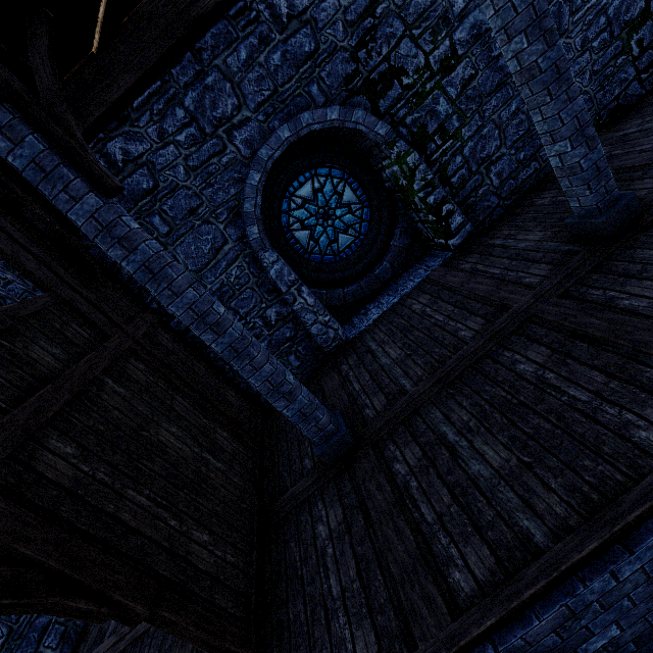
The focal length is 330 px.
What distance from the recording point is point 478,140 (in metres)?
6.27

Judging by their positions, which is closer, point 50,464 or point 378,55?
point 50,464

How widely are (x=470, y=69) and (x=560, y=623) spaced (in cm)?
767

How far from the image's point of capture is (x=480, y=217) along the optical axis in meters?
6.74

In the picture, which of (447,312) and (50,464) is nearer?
(50,464)

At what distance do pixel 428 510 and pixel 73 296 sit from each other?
5.11 meters

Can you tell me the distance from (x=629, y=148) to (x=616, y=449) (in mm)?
5666

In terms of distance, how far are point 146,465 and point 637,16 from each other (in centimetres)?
1096

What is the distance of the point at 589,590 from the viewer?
221cm

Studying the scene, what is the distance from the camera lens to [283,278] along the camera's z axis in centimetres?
616

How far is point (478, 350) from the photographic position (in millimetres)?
4293

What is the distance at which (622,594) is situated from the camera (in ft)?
7.53

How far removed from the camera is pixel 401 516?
3.28m

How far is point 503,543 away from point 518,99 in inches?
290

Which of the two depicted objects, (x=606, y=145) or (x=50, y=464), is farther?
(x=606, y=145)

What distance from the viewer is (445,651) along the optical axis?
2.31 metres

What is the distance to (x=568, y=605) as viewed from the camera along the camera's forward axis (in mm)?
2219

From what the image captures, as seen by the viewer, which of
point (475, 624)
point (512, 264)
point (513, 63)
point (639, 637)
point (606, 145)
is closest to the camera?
point (475, 624)

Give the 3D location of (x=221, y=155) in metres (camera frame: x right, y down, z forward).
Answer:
(-1.80, -2.94, 5.61)

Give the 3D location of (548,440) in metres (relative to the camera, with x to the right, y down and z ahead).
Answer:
(1.99, 1.02, 2.93)

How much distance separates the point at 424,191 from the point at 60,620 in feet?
32.1

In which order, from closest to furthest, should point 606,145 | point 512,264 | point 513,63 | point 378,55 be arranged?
point 513,63
point 512,264
point 378,55
point 606,145

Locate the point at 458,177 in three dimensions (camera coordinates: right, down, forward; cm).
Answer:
(260, -294, 642)
